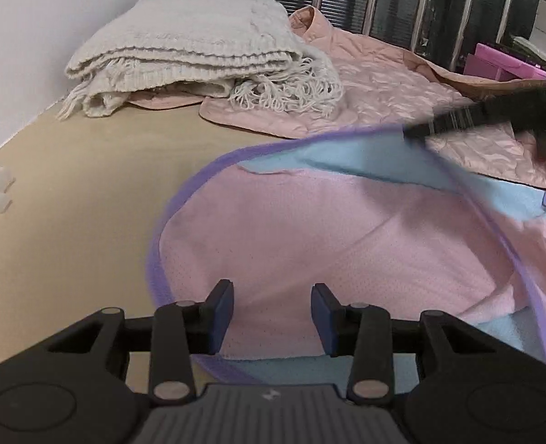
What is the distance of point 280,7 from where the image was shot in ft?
1.408

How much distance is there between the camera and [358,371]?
0.067 metres

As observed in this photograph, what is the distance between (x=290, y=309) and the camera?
171 millimetres

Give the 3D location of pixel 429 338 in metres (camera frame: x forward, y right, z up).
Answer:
(0.074, 0.038, -0.029)

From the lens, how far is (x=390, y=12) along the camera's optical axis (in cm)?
69.8

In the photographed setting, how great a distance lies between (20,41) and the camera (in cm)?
26.2

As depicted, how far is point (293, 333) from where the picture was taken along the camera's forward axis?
15.9 centimetres

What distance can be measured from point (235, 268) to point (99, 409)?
141 millimetres

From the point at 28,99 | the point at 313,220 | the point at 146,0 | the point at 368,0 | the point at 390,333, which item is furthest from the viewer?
the point at 368,0

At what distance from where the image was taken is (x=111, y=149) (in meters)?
0.284

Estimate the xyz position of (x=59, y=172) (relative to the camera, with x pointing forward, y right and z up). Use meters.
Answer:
(0.248, -0.182, 0.041)

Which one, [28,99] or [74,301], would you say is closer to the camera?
[74,301]

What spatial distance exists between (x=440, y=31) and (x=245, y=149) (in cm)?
83.9

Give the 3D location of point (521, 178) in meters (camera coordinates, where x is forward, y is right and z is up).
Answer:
(0.338, 0.307, 0.051)

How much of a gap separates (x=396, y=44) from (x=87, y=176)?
80.0 centimetres

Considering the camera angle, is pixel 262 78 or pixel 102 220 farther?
pixel 262 78

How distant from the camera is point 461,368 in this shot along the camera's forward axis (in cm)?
6.1

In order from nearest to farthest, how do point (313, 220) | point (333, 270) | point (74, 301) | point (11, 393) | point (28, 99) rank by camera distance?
point (11, 393) < point (74, 301) < point (333, 270) < point (313, 220) < point (28, 99)

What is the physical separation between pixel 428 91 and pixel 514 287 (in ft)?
1.696

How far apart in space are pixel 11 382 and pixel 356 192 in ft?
0.794

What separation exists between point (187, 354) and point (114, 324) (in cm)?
2.6

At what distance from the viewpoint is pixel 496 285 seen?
190 mm

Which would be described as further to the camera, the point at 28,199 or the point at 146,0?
the point at 146,0
